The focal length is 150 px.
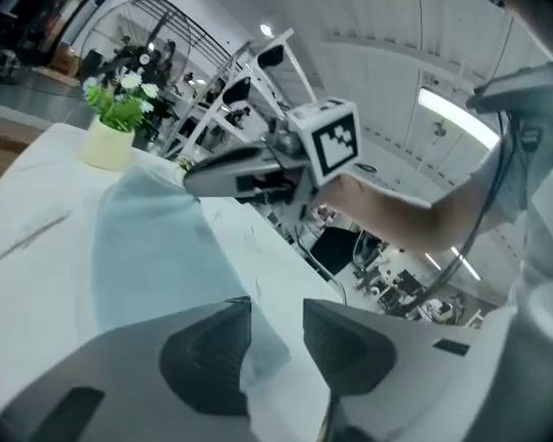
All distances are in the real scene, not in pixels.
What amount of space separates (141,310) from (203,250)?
135mm

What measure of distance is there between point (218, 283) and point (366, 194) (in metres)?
0.251

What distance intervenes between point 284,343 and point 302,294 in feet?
0.525

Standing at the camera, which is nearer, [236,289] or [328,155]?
[328,155]

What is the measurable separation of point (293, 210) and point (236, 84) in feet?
4.073

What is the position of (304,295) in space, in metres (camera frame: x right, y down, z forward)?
(0.066, 0.178, 0.342)

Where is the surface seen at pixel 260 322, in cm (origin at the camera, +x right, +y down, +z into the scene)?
(-2.3, 14.4, 19.4)

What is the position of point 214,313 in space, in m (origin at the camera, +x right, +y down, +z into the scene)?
(-0.033, 0.049, 0.072)

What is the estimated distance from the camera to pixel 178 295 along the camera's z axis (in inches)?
5.88

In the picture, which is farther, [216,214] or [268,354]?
[216,214]

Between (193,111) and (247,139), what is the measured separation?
719mm

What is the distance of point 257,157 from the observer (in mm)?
160

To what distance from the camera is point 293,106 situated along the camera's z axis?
1895 millimetres

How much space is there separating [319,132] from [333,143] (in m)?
0.020

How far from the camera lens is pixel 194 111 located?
4.380 feet

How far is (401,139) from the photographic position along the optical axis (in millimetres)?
2138

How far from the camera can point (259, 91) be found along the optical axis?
110.0cm

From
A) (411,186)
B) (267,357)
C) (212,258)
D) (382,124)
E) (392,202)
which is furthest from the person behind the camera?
(411,186)

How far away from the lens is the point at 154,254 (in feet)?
0.546

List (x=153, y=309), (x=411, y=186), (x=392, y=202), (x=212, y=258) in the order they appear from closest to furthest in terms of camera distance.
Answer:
(x=153, y=309) → (x=392, y=202) → (x=212, y=258) → (x=411, y=186)

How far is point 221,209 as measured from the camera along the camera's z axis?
0.429 meters

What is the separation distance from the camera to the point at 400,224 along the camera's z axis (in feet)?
0.650

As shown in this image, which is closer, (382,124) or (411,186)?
(382,124)
